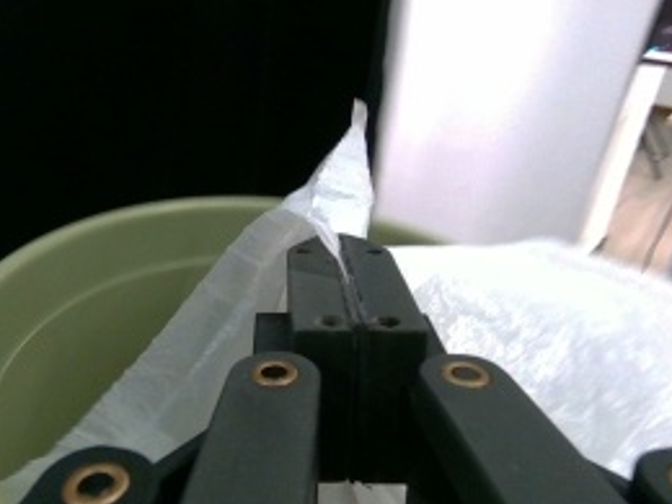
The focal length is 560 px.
Between pixel (x=52, y=24) and pixel (x=285, y=34), what's closest to the camera?
Measured from the camera, the closer of pixel (x=52, y=24) and pixel (x=285, y=34) is pixel (x=52, y=24).
How far into the scene is pixel (x=275, y=368), counting from the camera (metres)?
The camera's distance to pixel (x=275, y=368) comes out to 0.07 m.
Pixel (x=339, y=81) vs pixel (x=223, y=489): is the first one farther from the camera?
yes
Tell me if pixel (x=146, y=135) is nearer to the camera than 2.7 m.
yes
Not the pixel distance, the real one: how far is pixel (x=275, y=368) from pixel (x=146, y=135) (metres)?
Measured in 3D, the distance from pixel (x=275, y=368) to pixel (x=146, y=135) is 1.44 m.
How much distance separates the camera from pixel (x=355, y=45) (metres)?
Looking through the camera, pixel (x=355, y=45) is about 1.48 m away.
How far is it from pixel (x=355, y=45) over to pixel (x=223, y=489) (metres)?
The real-world distance between pixel (x=355, y=45) and pixel (x=223, y=489) is approximately 1.53 m.
